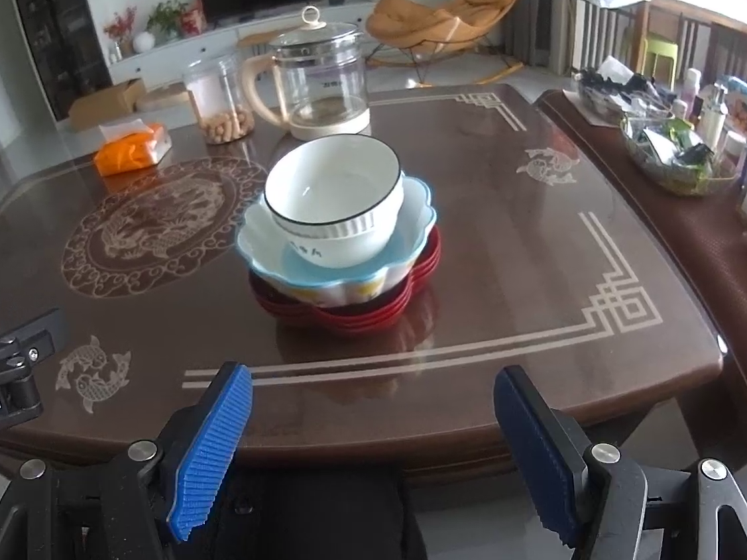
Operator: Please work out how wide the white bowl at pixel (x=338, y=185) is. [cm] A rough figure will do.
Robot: The white bowl at pixel (x=338, y=185): about 11 cm.
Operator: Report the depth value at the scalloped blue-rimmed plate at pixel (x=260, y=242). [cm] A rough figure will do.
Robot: Roughly 35 cm from the viewpoint.
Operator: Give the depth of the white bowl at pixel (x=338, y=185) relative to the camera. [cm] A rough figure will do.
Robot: Looks like 36 cm.
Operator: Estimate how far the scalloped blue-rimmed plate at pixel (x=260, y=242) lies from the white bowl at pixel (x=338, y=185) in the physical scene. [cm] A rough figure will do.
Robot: It comes to 8 cm.
